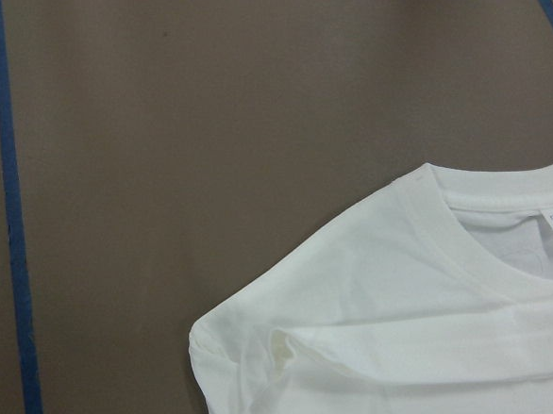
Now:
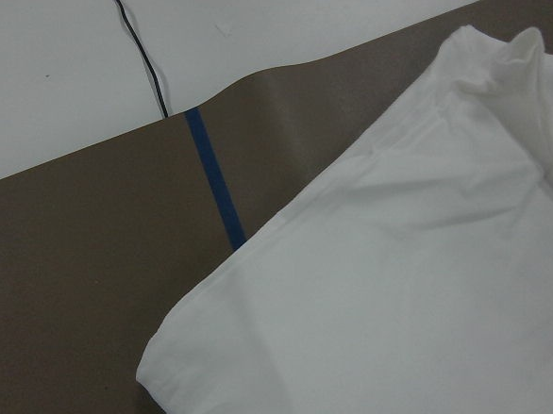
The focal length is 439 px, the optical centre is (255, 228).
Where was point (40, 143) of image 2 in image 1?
out of view
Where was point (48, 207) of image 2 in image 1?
out of view
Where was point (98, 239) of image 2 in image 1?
out of view
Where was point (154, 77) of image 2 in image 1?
out of view
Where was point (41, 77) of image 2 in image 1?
out of view
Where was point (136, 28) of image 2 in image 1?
out of view
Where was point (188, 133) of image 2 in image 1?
out of view
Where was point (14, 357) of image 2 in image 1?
out of view
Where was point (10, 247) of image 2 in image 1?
out of view
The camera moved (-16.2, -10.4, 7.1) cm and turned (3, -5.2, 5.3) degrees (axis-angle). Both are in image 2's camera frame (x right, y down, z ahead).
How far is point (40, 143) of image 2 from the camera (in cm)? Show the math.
In image 1: out of view, so can't triangulate
Depth ≈ 43.1 cm
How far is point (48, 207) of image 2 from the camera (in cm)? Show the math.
In image 1: out of view, so can't triangulate
Depth ≈ 29.4 cm
